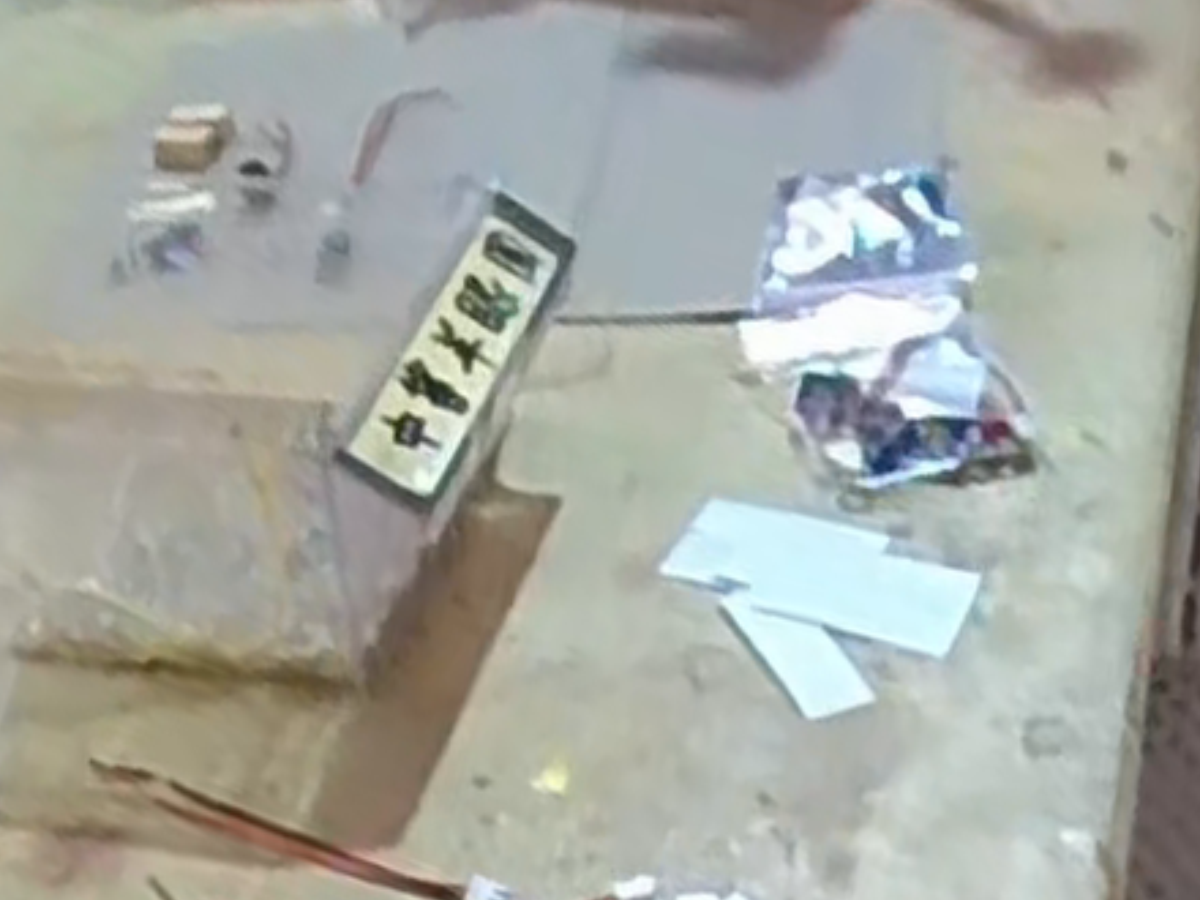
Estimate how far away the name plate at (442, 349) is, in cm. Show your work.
Opposite edges: (541, 216), (380, 487)
True size: about 7.3 cm
Size in pixels = sqrt((541 - 380)^2 + (487 - 216)^2) = 315 px
Focal length: about 2090 px
Depth = focal length * true size / size in pixels = 2090 * 7.3 / 315 = 48.4 cm
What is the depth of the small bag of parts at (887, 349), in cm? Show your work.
Opposite edges: (889, 167), (889, 490)
True size: about 8.8 cm
Size in pixels = 490 - 167 = 323 px
Depth = focal length * true size / size in pixels = 2090 * 8.8 / 323 = 56.9 cm
